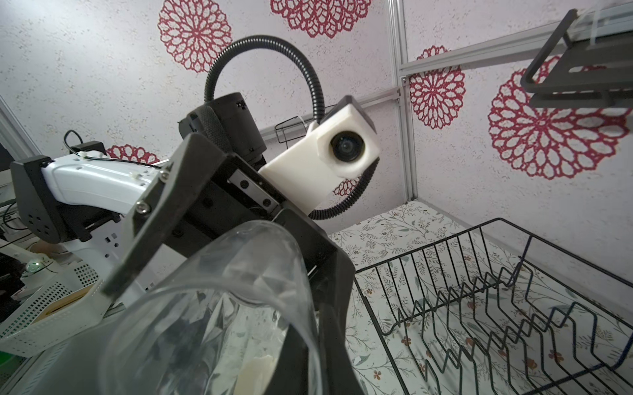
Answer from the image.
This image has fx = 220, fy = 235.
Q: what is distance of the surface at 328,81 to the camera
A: 681 mm
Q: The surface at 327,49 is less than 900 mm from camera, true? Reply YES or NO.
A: YES
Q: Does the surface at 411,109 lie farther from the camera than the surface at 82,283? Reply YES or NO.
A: NO
